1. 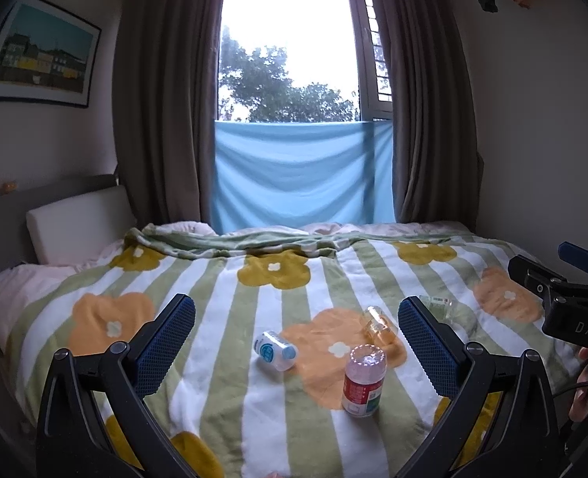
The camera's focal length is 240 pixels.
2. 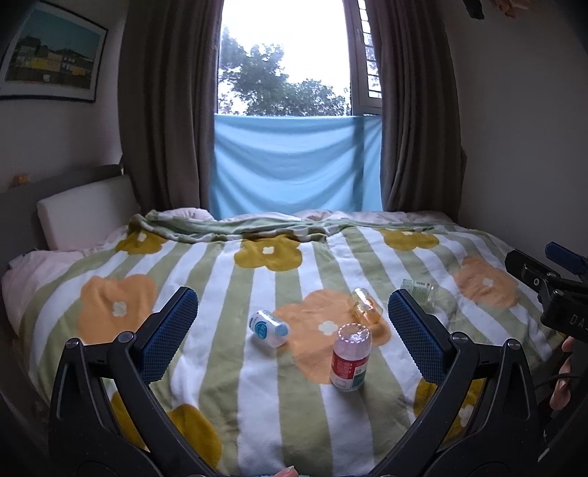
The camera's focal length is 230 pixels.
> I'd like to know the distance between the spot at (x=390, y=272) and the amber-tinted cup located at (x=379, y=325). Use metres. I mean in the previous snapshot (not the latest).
0.298
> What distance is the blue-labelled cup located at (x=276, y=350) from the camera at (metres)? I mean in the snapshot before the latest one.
0.418
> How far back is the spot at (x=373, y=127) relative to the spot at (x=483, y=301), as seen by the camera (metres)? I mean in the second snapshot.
0.816
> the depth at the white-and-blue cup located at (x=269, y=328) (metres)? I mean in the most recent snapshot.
0.420
